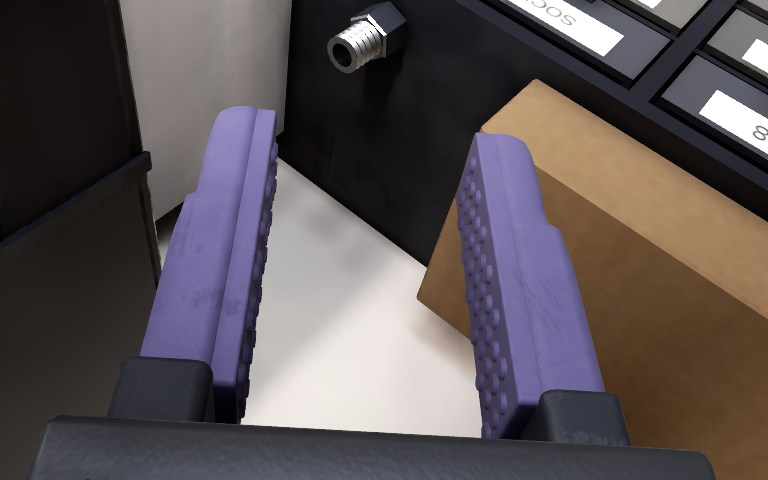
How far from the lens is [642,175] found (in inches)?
9.66

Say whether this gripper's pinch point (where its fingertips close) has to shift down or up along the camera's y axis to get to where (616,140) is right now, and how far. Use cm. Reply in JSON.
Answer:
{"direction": "up", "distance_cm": 2.1}

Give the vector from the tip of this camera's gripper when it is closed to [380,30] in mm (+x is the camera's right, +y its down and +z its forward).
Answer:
(1, -70, 155)

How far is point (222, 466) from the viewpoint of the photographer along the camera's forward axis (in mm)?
66

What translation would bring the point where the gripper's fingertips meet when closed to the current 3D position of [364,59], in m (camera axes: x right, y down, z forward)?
(-0.006, -0.058, 0.155)

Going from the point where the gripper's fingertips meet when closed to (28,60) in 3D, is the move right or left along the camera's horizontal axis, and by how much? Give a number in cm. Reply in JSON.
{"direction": "left", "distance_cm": 5.7}

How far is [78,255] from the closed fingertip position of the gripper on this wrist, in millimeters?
76

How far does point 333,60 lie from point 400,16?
1.34 inches

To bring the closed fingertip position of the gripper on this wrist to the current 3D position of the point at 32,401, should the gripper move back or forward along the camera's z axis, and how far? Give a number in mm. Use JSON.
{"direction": "forward", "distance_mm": 51}

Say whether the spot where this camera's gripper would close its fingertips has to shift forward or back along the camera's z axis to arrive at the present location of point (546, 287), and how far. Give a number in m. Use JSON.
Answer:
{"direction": "back", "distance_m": 0.029}

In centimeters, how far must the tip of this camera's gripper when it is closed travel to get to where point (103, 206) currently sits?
6.7

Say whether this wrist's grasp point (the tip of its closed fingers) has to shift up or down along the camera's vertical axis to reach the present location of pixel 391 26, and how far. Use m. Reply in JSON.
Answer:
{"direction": "up", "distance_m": 0.073}

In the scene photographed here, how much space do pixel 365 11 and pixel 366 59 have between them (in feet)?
0.077

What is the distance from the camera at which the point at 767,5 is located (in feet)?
1.024

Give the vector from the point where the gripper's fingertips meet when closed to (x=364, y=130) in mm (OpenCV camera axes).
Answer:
(-8, -40, 225)

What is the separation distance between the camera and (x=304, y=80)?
0.362 meters

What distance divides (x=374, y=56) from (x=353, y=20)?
0.056ft

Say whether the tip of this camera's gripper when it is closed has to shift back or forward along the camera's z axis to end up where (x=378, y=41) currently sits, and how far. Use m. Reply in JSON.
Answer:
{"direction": "forward", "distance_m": 0.158}

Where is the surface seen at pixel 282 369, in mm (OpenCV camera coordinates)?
(-50, 64, 342)

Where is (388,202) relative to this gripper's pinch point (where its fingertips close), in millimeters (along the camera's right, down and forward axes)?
(5, -5, 249)
